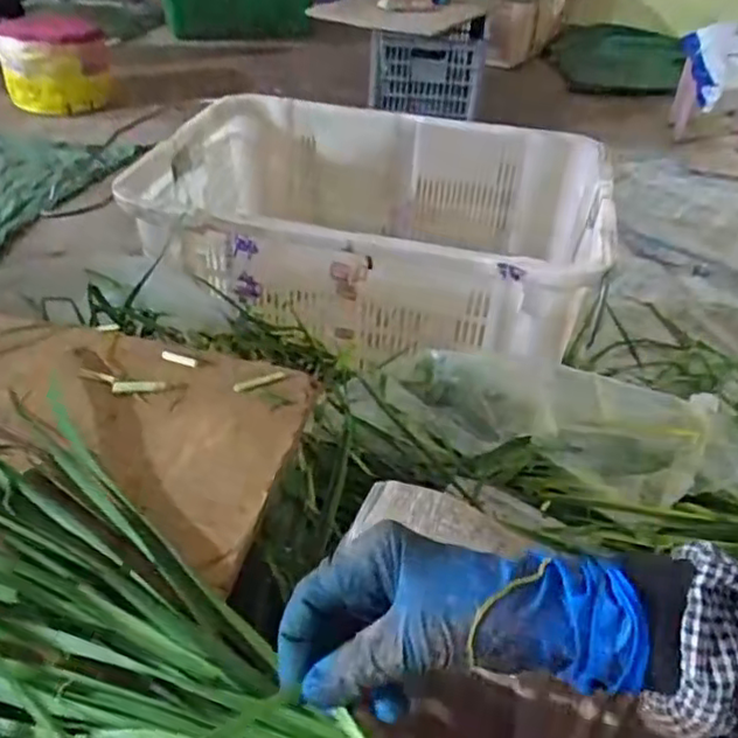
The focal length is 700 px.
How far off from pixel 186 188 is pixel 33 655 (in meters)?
0.910

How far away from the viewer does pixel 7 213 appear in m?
1.473

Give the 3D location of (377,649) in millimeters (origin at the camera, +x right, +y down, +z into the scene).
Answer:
(4, 118, 296)

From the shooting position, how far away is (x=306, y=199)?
1.321m

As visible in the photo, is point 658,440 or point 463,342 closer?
point 658,440

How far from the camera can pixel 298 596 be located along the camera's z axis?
0.321 m

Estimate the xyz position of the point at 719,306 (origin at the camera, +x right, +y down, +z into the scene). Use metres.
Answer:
(0.738, -0.131, 1.477)

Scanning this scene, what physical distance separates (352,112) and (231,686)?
3.444 ft

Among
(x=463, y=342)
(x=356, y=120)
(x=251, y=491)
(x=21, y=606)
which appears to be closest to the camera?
(x=21, y=606)

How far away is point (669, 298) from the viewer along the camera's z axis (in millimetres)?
1443

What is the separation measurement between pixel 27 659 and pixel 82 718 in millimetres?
45

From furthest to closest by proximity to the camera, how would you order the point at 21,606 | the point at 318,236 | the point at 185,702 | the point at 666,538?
the point at 318,236 → the point at 666,538 → the point at 21,606 → the point at 185,702

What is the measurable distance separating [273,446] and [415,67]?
5.554 ft

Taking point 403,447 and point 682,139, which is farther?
point 682,139

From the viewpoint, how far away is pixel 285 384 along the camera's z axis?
54.1 cm

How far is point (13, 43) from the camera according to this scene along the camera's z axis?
1.863 m

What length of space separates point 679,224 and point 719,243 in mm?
107

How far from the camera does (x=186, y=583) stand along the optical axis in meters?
0.389

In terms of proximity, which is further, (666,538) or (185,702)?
(666,538)

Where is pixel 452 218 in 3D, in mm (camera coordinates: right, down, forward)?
(157, -282, 1321)

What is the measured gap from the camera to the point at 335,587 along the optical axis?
314 mm

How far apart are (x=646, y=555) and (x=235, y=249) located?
2.002 feet

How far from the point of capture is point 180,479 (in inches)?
17.96
